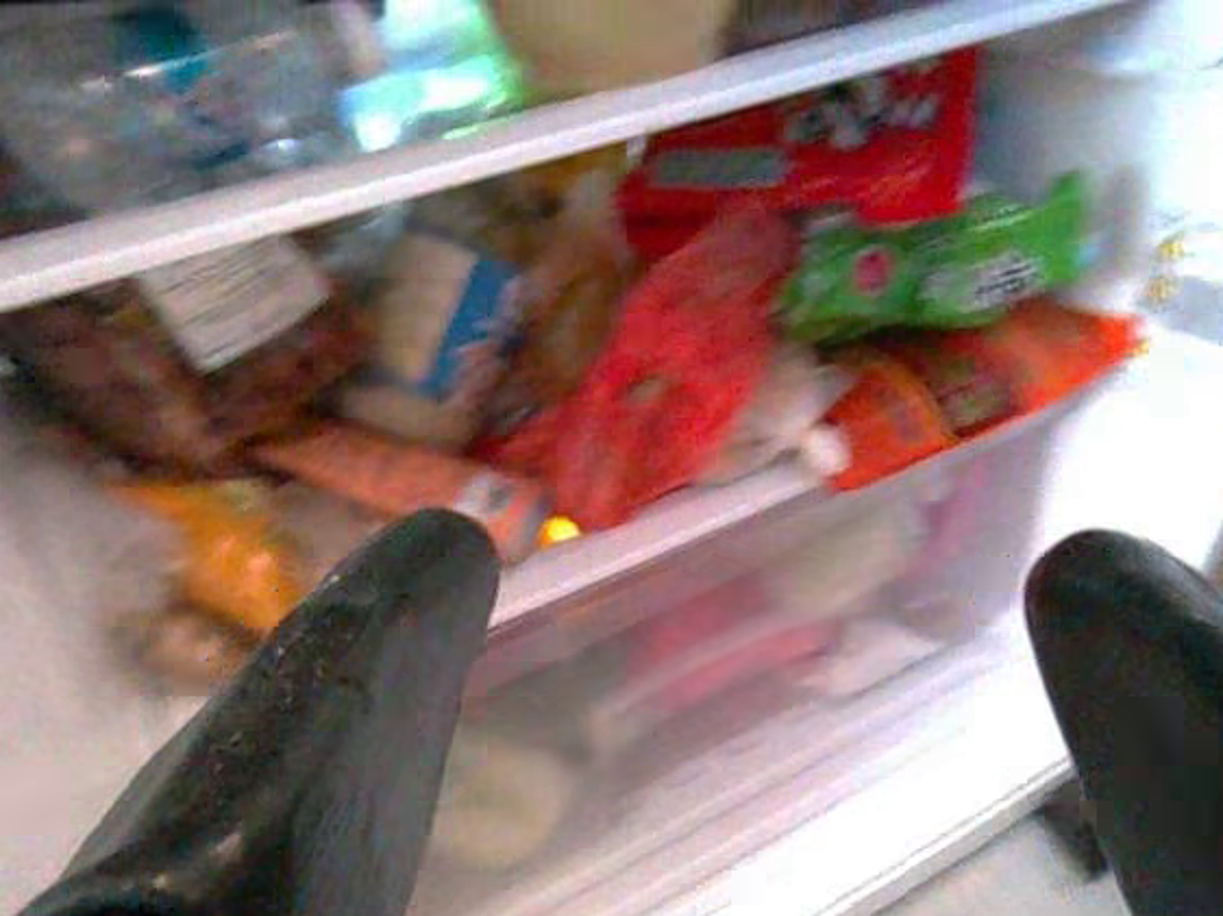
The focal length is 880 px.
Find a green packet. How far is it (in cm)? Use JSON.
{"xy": [934, 251], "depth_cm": 47.8}
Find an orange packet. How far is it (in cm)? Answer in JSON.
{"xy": [967, 379], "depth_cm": 51.0}
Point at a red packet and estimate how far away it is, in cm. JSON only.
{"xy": [653, 392], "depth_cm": 45.4}
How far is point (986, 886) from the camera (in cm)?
67.2
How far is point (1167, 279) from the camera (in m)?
0.51
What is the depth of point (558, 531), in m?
0.48
